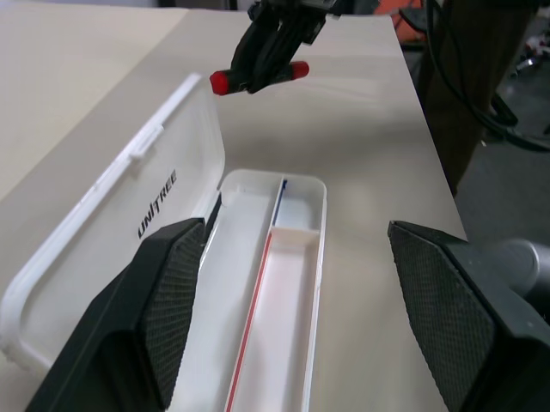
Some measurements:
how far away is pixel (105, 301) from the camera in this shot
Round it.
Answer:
The camera is 0.06 m from pixel (105, 301).
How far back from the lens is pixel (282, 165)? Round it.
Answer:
0.32 m.
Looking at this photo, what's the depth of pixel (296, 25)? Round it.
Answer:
Roughly 0.26 m.
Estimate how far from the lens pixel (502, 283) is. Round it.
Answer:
Its depth is about 0.06 m.
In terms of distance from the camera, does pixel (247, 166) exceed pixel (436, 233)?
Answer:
yes
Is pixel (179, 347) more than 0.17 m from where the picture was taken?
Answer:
no
